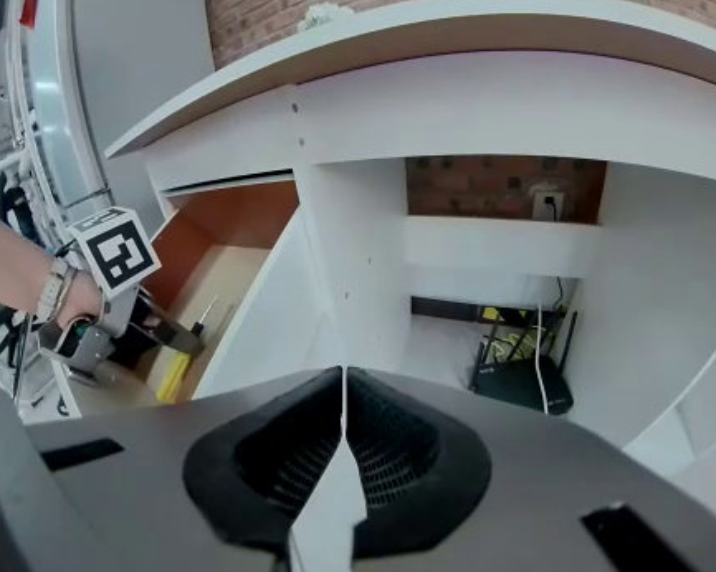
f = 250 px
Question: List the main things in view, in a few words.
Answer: White desk, open drawer, screwdriver, router, cables, power outlet, marker cube, person's arm, brick wall

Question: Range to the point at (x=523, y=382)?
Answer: About 619 mm.

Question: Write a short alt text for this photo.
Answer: A gripper's view of a white desk with an open drawer, as a hand with a marker cube on its device reaches in from the left.

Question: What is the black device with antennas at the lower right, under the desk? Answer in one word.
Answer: Router

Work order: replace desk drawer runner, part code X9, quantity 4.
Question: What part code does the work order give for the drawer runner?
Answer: Part code X9

